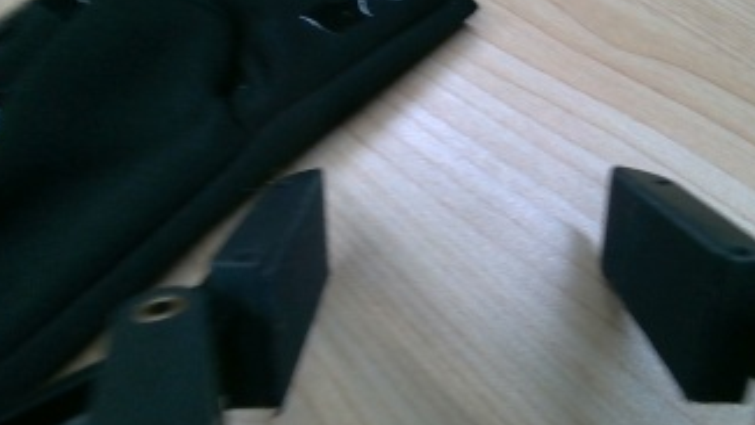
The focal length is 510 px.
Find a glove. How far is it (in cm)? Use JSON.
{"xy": [138, 98], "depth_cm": 11.2}
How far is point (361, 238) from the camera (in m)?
0.112
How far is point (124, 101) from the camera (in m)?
0.110
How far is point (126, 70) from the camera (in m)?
0.112
